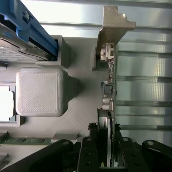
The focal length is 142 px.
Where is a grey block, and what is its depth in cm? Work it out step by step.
Position in the image: (41, 91)
Opposite edges: (46, 68), (46, 116)
Apparent size = 116 - 68 = 48 px
Real size ≈ 2.8 cm
Depth = focal length · real size / apparent size = 142 · 2.8 / 48 = 8.3 cm
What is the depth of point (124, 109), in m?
0.228
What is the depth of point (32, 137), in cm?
22.1
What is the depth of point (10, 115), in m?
0.203
